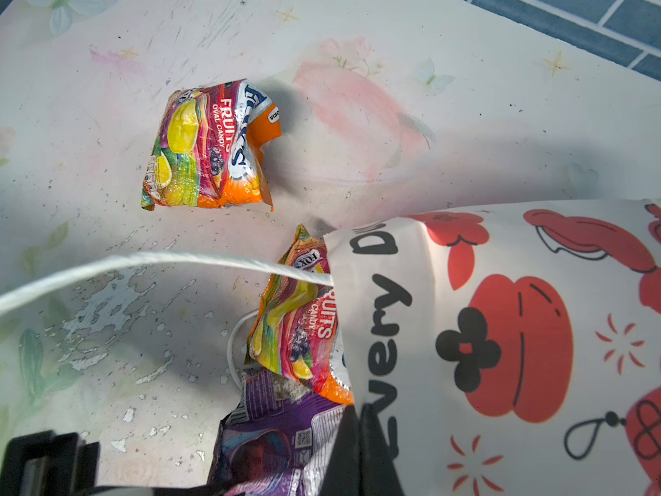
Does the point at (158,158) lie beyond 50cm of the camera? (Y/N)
N
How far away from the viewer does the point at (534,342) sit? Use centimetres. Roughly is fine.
10cm
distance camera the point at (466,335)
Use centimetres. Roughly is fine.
10cm
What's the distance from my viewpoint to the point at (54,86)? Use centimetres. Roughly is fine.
37cm
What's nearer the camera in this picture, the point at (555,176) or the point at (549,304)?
the point at (549,304)
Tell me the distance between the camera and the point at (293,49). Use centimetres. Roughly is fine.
35cm
